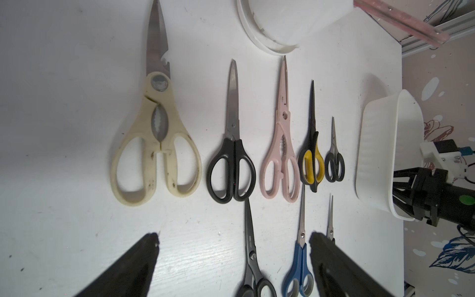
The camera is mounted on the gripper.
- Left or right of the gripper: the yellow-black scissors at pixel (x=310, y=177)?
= right
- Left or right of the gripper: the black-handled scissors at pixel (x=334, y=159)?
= right
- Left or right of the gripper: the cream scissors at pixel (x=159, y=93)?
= left
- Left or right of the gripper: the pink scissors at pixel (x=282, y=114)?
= right
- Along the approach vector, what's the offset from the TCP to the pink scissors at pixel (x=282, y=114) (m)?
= 0.187
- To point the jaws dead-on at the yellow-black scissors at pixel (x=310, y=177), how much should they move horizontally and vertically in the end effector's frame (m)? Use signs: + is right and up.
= (0.125, -0.080)
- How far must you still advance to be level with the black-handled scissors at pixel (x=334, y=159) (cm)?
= 20.7
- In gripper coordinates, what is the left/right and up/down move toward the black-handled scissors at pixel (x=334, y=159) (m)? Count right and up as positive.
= (0.187, -0.076)
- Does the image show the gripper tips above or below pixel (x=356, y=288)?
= above
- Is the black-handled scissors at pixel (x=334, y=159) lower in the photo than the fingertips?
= no
